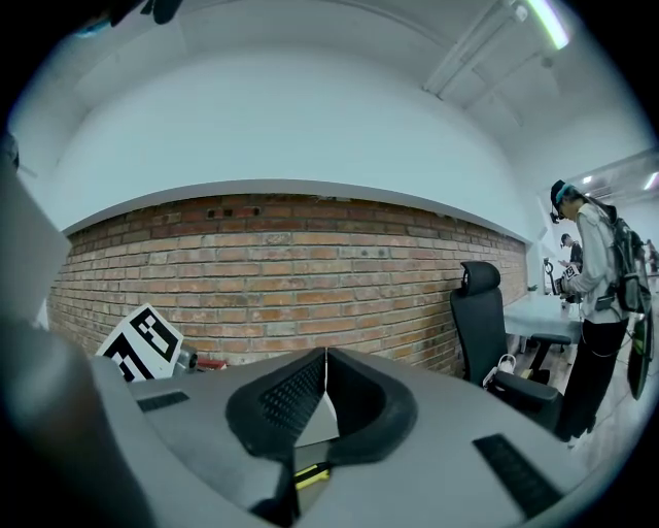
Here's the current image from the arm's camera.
Between the surface at (444, 347) and the surface at (264, 345), which is at greater depth?
A. the surface at (264, 345) B. the surface at (444, 347)
-> B
The surface at (410, 155) — depth?
A. 263.9 centimetres B. 556.1 centimetres C. 59.4 centimetres D. 125.2 centimetres
-> C
For this image, is the camera closer to the surface at (218, 265) or not, when compared with the surface at (388, 246)?
A. Yes B. No
-> A
Tell me the distance from the viewpoint to the surface at (409, 172).
A. 57.7 centimetres B. 38.8 centimetres C. 26.1 centimetres
-> A
Is distance camera to the surface at (296, 281) smaller than 30 centimetres?
A. No B. Yes
-> A
